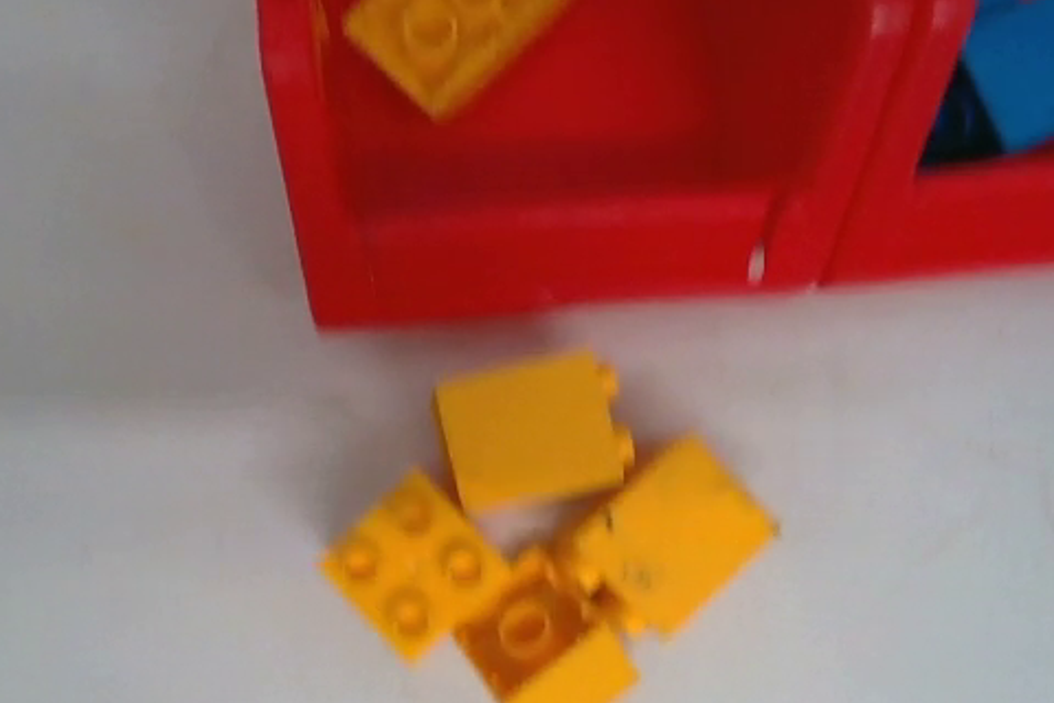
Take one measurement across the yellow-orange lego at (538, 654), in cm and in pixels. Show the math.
True size ≈ 3.0 cm
Edge pixels: (494, 693), (592, 607)
Size in the image = √((592 - 494)² + (693 - 607)²) = 130 px
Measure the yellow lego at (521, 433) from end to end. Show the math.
True size ≈ 3.9 cm
Edge pixels: (446, 450), (609, 415)
Size in the image = √((609 - 446)² + (450 - 415)²) = 167 px
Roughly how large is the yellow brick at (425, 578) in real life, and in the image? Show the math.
True size ≈ 3.1 cm
Edge pixels: (367, 516), (464, 618)
Size in the image = √((464 - 367)² + (618 - 516)²) = 141 px
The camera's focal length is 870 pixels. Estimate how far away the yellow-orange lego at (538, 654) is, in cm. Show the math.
Depth = focal length · true size / size in the image = 870 · 3.0 / 130 = 20.1 cm
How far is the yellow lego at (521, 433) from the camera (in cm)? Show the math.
Depth = focal length · true size / size in the image = 870 · 3.9 / 167 = 20.3 cm
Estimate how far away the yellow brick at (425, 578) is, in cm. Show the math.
Depth = focal length · true size / size in the image = 870 · 3.1 / 141 = 19.1 cm
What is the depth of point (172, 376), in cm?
23.3
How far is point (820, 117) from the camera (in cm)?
17.6
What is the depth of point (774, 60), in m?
0.193
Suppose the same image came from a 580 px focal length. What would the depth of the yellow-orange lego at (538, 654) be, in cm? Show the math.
Depth = focal length · true size / size in the image = 580 · 3.0 / 130 = 13.4 cm
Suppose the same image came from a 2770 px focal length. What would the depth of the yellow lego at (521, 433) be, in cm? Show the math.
Depth = focal length · true size / size in the image = 2770 · 3.9 / 167 = 64.7 cm
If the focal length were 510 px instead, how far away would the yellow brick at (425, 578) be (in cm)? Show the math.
Depth = focal length · true size / size in the image = 510 · 3.1 / 141 = 11.2 cm
